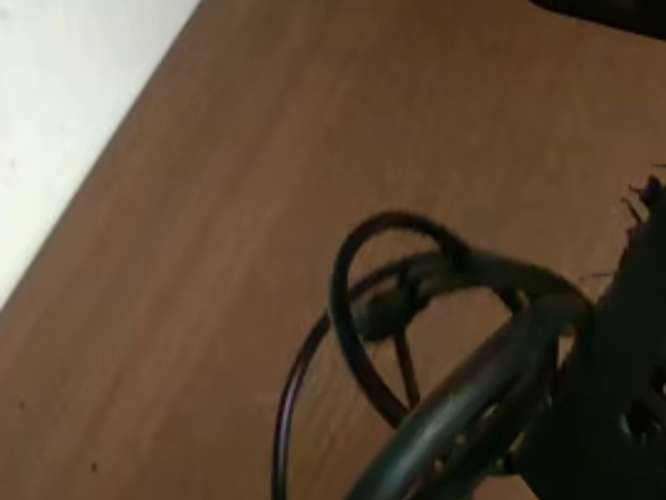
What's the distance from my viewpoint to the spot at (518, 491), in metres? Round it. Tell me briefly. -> The z-distance from the camera to the spot at (518, 491) is 0.36 m.
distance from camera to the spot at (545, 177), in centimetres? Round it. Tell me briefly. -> Measured from the camera, the spot at (545, 177) is 44 cm away.
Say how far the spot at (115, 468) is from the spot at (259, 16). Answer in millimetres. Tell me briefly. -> As the crow flies, the spot at (115, 468) to the spot at (259, 16) is 322 mm.
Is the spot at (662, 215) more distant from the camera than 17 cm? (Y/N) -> N
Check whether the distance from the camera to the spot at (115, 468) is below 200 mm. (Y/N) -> N
